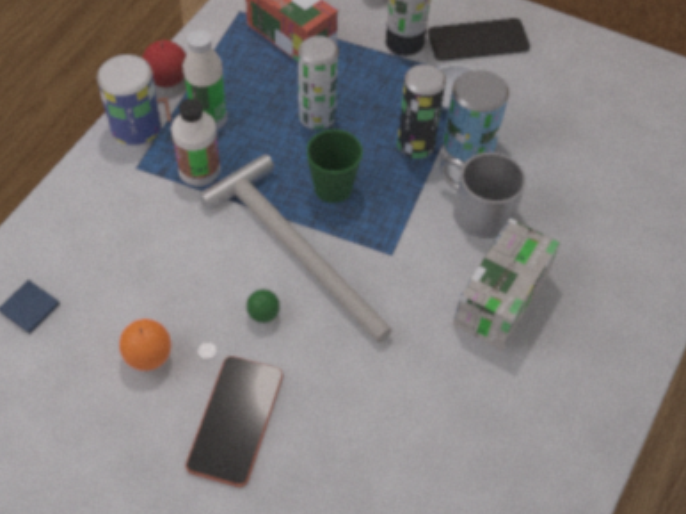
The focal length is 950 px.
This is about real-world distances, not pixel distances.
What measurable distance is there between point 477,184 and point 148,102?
0.460 m

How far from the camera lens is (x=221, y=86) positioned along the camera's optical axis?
131.6 cm

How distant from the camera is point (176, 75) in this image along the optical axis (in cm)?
138.0

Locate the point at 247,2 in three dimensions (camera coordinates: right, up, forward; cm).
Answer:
(-14.5, 38.5, 145.3)

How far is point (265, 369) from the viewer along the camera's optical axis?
3.768 ft

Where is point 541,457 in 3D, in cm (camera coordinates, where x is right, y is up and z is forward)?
(22.6, -23.0, 110.7)

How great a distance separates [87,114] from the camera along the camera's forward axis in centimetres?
184.4

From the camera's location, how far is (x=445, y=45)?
1.466 meters

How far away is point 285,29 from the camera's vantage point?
142.2 centimetres

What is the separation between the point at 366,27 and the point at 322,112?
22.5 centimetres

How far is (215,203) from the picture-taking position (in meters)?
1.277

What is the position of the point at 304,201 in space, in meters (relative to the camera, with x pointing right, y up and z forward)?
(-0.052, 0.075, 1.303)

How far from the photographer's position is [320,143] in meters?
1.279

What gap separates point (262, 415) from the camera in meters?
1.114
